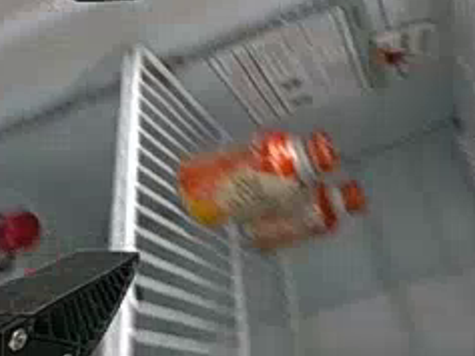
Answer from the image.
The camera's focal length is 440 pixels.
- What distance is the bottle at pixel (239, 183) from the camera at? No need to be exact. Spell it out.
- fourteen inches
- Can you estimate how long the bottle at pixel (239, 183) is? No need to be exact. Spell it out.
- five inches
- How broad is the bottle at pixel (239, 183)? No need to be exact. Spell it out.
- two inches
